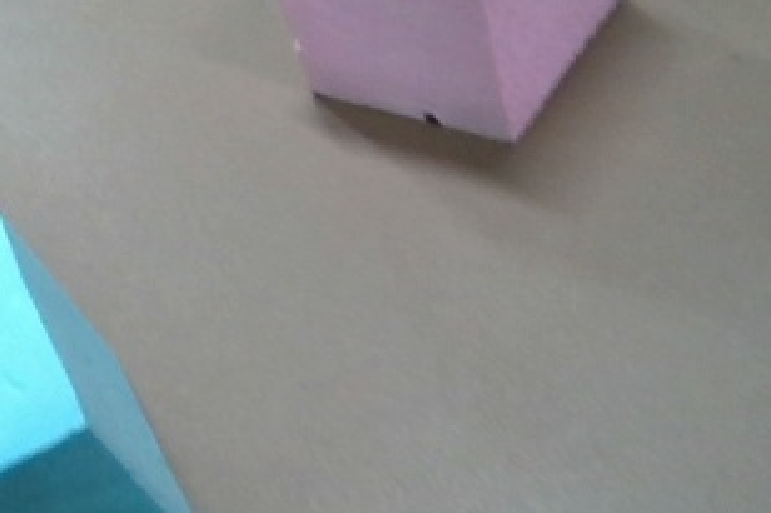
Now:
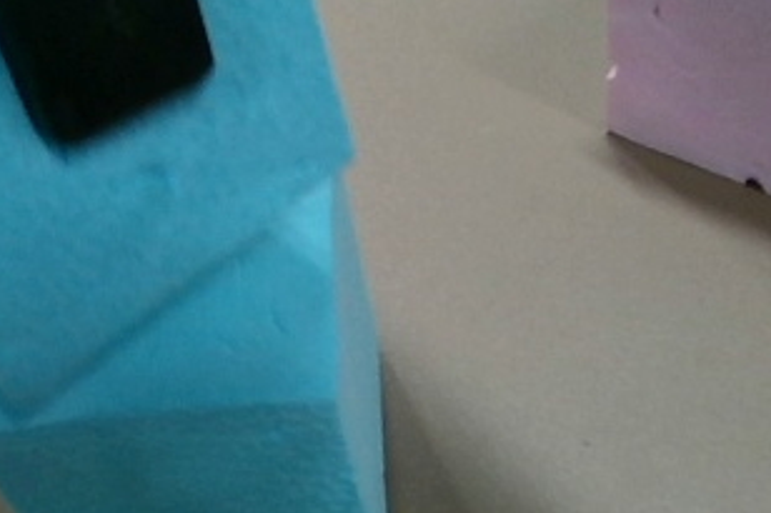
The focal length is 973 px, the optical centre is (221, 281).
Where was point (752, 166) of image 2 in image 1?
[425, 105]
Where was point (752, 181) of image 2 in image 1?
[430, 117]
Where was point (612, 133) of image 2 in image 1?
[317, 94]
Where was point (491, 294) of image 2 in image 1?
[223, 267]
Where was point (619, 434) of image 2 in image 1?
[329, 371]
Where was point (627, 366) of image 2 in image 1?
[334, 309]
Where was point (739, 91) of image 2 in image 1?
[390, 45]
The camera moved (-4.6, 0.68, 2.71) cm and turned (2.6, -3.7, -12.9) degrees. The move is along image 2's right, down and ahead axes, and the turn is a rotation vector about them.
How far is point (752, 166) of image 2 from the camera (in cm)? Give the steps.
Same point in image 1: (425, 105)
Lens distortion: small
Without the rotation = (425, 105) rotated by (-2.6, 3.7, 12.9) degrees = (519, 205)
Disparity in x = 519 - 752 = -233 px
Pixels from centre = 519 - 221 = 298 px
Depth = (focal length * move right - pixels from centre * move ahead) / disparity = (973 * (-4.6) - 298 * 2.71) / (-233) = (-4475.8 - 807.58) / (-233) = -5283.38 / (-233) = 22.7 cm
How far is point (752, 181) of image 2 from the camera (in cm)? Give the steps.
Same point in image 1: (430, 117)
Lens distortion: small
Without the rotation = (430, 117) rotated by (-2.6, 3.7, 12.9) degrees = (522, 218)
Disparity in x = 522 - 752 = -230 px
Pixels from centre = 522 - 221 = 301 px
Depth = (focal length * move right - pixels from centre * move ahead) / disparity = (973 * (-4.6) - 301 * 2.71) / (-230) = (-4475.8 - 815.71) / (-230) = -5291.51 / (-230) = 23.0 cm
